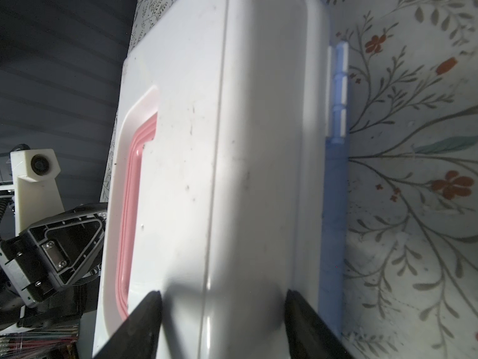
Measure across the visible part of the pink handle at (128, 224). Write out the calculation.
Physical size ≈ 12.5 cm
Edges: (117, 305), (144, 122)
Apparent size = √((144 − 117)² + (305 − 122)²) = 185 px
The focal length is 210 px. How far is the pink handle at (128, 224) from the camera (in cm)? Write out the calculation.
Depth = focal length × physical size / apparent size = 210 × 12.5 / 185 = 14.2 cm
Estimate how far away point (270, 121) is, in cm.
8.2
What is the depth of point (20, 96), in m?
0.51
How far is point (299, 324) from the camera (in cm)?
7.8
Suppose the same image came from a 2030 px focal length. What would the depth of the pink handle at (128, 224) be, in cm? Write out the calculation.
Depth = focal length × physical size / apparent size = 2030 × 12.5 / 185 = 137.2 cm
